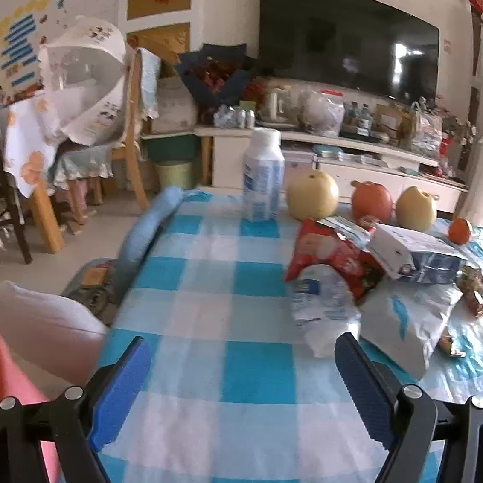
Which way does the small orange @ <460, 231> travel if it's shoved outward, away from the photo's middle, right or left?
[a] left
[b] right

[b] right

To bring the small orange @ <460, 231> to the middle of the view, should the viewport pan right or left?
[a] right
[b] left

[a] right

